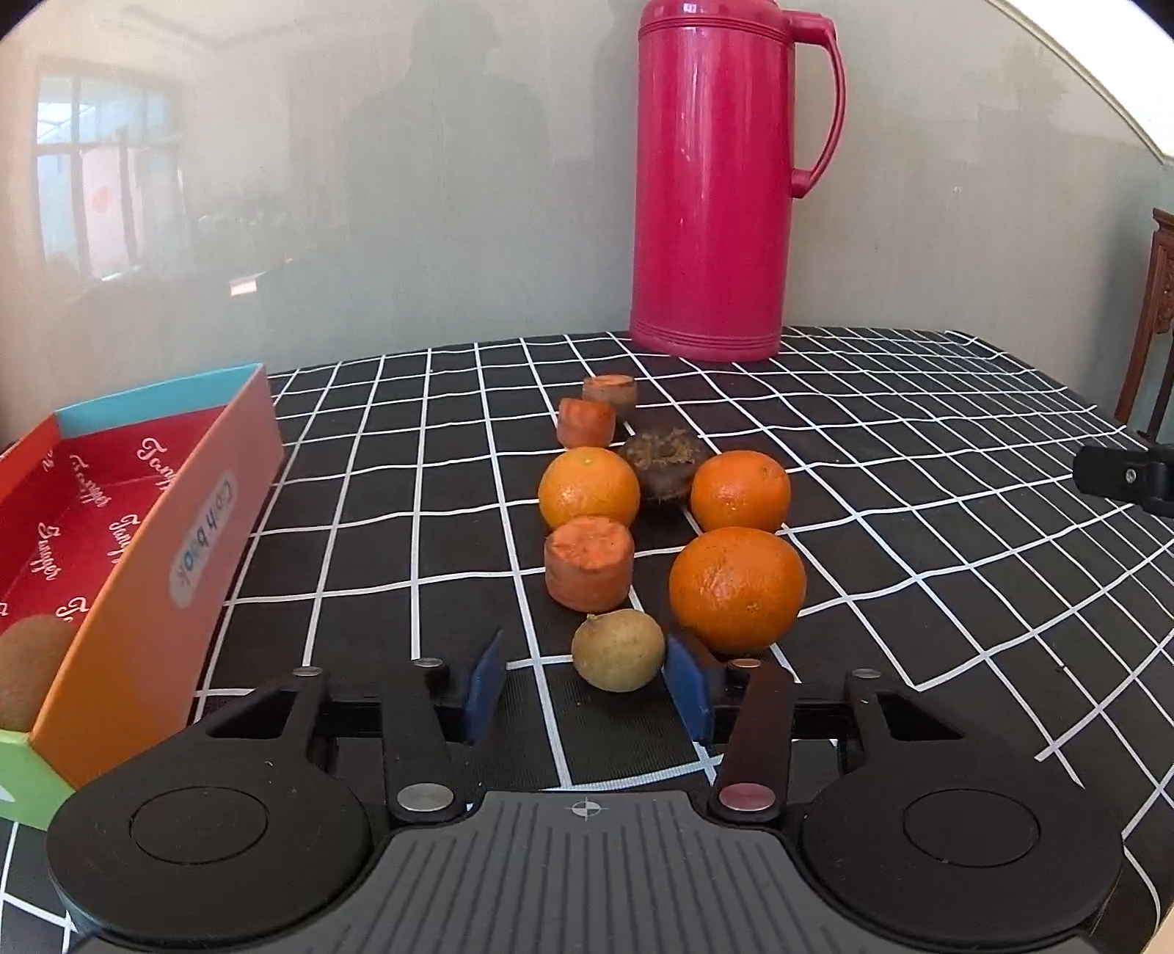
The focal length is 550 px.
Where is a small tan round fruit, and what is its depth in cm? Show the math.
Pixel: (618, 650)
Endpoints: (610, 612), (627, 692)
Span in pixels = sqrt((627 - 610)^2 + (692 - 612)^2) = 82 px
Real span ≈ 2.3 cm
Depth = focal length * real span / span in pixels = 550 * 2.3 / 82 = 15.4 cm
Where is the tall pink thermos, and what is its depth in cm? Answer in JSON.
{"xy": [709, 184], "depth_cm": 34.5}
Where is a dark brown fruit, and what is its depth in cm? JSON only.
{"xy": [665, 457], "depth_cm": 23.1}
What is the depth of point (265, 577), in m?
0.195
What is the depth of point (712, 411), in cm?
32.9
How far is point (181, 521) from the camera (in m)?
0.148
